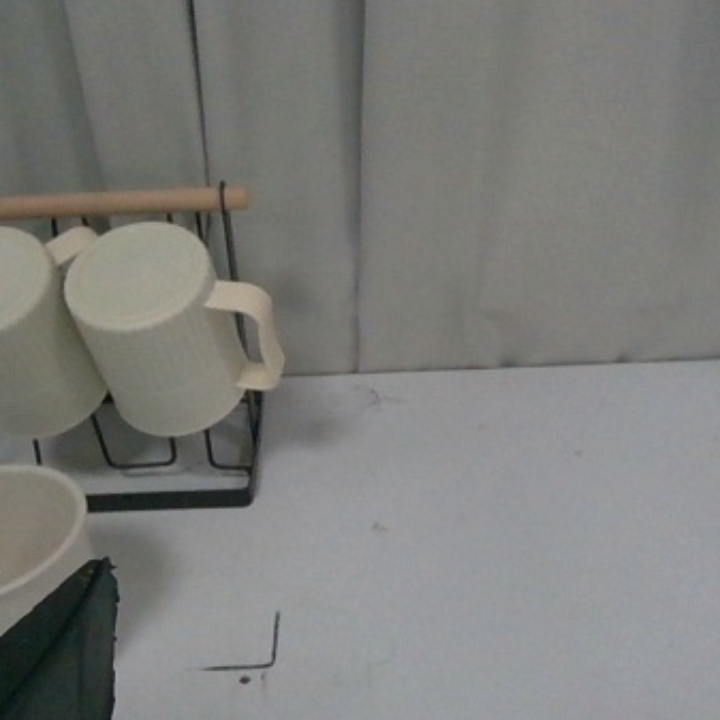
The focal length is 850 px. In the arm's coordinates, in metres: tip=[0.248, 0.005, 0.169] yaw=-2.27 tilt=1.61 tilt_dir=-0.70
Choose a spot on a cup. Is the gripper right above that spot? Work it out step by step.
Cup: pixel (152, 308)
Spot straight below the gripper: below the picture
Error right in the picture ≈ -0.113 m
Error up in the picture ≈ 0.306 m
Picture right, in the arm's axes = (cos(yaw), sin(yaw)) = (cos(-2.27), sin(-2.27)) = (-0.644, -0.765)
Picture up, in the arm's axes = (-sin(yaw), cos(yaw)) = (0.765, -0.644)
Move = error right × picture right + error up × picture up = -0.113 × (-0.644, -0.765) + 0.306 × (0.765, -0.644) = (0.307, -0.111) m
Goal = tip + move = (0.248, 0.005) + (0.307, -0.111) = (0.555, -0.106) m
Distance to move = √(0.307² + (-0.111)²) = 0.326 m
Lined up (within 0.02 m)? 0.326 ≥ 0.02, so no
